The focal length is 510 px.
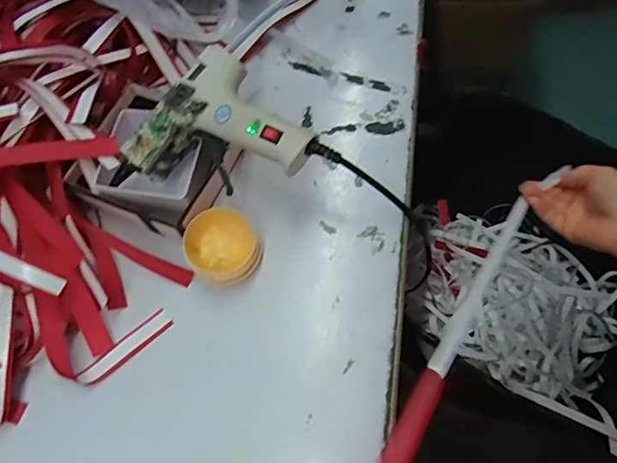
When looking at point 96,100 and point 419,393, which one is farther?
point 96,100

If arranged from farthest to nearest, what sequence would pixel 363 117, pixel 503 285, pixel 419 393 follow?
pixel 503 285
pixel 363 117
pixel 419 393

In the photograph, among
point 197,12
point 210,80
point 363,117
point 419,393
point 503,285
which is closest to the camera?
point 419,393

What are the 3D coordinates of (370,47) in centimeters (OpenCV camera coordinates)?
(5.7, -16.7, 45.8)

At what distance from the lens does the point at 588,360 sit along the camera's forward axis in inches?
30.80

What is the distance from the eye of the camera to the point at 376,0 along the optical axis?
48.3cm

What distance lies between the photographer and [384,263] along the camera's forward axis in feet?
1.23

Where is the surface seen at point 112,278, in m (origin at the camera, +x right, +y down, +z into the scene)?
(-0.145, 0.035, 0.378)

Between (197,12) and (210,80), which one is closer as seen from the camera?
(210,80)

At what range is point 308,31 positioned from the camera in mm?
474

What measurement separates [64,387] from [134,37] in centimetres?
28.8

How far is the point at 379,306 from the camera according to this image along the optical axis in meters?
0.36

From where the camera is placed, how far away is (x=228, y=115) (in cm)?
36.6

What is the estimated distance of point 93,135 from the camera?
39.1 cm

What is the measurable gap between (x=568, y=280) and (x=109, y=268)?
78.4cm

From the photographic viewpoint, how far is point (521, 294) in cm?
72.4

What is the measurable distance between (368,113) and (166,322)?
23.4 centimetres

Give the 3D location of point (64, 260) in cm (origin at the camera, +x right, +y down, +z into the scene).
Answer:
(-17.5, 2.0, 36.7)

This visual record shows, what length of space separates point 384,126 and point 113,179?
0.22m

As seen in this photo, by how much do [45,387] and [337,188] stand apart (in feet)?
0.84

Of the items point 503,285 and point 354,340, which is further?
point 503,285

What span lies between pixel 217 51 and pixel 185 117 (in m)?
0.05

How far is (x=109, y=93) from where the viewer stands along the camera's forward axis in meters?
0.41
